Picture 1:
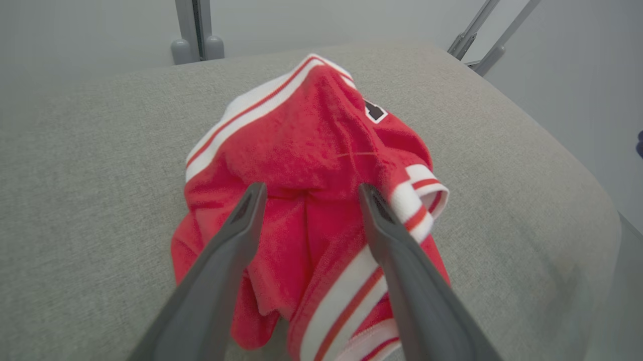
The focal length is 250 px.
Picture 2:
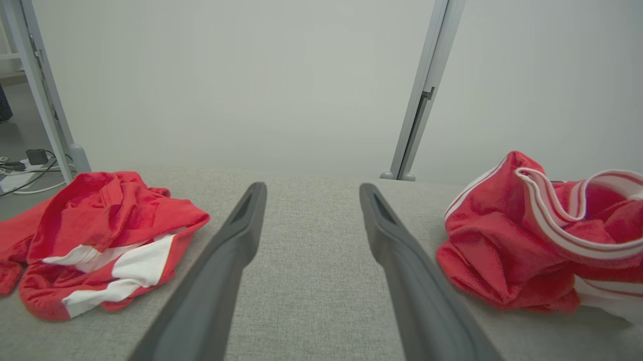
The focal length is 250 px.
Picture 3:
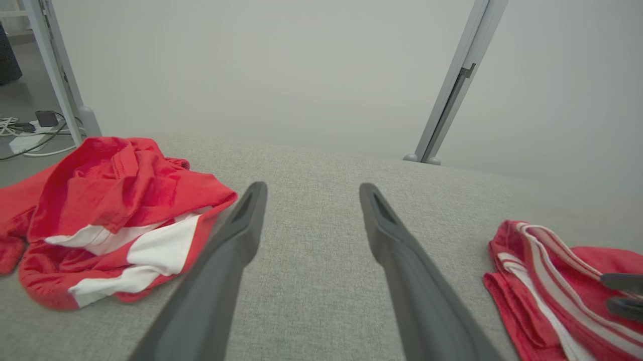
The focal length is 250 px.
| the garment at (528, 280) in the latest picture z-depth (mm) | 196 |
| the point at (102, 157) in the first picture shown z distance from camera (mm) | 190 |
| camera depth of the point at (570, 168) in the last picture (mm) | 706 |
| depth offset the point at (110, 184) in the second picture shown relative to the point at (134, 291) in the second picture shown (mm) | 62 |
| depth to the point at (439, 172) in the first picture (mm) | 262 |
